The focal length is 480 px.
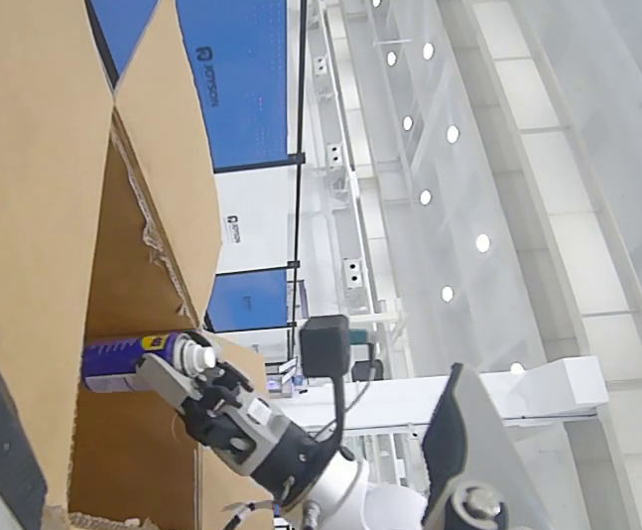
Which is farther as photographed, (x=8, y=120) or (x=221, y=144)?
(x=221, y=144)

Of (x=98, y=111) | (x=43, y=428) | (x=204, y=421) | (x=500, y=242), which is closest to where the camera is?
(x=43, y=428)

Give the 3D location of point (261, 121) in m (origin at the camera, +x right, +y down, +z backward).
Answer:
(-0.366, -0.861, -3.019)

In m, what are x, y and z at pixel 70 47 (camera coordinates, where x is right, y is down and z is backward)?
(-0.097, -0.087, -0.183)

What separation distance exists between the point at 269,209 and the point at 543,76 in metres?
3.68

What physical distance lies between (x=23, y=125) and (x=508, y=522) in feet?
0.54

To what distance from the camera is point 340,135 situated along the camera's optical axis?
7136mm

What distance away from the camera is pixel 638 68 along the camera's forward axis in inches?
190.48

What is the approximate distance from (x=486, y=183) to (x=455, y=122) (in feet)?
3.16

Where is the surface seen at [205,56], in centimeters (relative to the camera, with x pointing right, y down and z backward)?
(-60.5, -109.2, -259.2)

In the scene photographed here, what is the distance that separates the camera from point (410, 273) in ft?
22.32

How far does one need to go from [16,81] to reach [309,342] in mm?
223

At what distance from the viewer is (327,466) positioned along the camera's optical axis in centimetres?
33.9

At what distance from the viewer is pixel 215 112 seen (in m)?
2.90

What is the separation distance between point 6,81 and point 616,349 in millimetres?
5360

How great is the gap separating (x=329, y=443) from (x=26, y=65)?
11.49 inches

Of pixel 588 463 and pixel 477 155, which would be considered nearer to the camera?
pixel 588 463

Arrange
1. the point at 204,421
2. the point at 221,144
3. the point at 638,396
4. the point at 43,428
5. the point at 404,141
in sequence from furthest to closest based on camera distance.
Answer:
the point at 404,141
the point at 638,396
the point at 221,144
the point at 204,421
the point at 43,428

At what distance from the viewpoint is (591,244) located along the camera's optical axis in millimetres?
5062

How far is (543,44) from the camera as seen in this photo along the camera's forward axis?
19.006 feet

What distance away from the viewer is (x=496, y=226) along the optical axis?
591.3cm

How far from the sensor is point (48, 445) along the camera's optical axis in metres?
0.12
